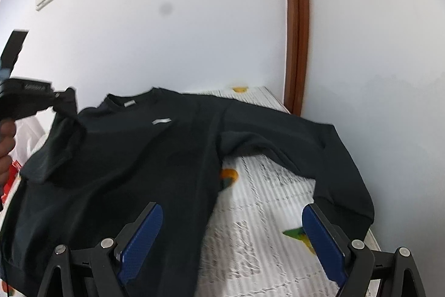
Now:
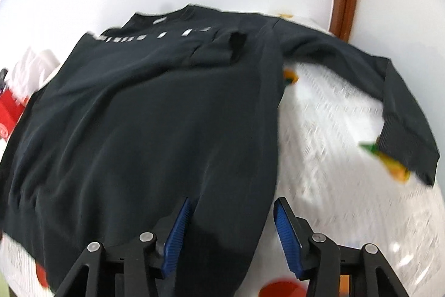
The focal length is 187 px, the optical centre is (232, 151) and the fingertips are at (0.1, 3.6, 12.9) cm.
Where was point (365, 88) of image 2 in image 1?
[299, 172]
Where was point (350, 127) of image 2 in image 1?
[277, 218]
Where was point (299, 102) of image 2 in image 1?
[235, 202]
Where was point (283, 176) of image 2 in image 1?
[217, 267]
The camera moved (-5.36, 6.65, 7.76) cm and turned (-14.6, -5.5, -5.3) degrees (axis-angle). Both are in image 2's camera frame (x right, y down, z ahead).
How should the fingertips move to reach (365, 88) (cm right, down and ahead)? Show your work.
In image 1: (299, 172)
Lens distortion: too large to triangulate
Depth by eye: about 21.0 cm
Right of the camera: about 19.6 cm
Down from the camera: about -9.3 cm
From the fingertips = (right, down, depth) - fingertips = (19.6, -9.3, 21.0) - (0.1, 3.6, 12.9) = (19.5, -12.9, 8.1) cm
Would closing now pinch that exact spot? no
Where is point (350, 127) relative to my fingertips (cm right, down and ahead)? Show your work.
In image 1: (277, 218)
Lens distortion: too large to triangulate
Depth by eye: about 18.7 cm
Right of the camera: about 13.9 cm
Down from the camera: about -2.9 cm
From the fingertips = (right, down, depth) - fingertips = (13.9, -2.9, 18.7) - (0.1, 3.6, 12.9) = (13.8, -6.5, 5.8) cm
Would closing now pinch that exact spot? no
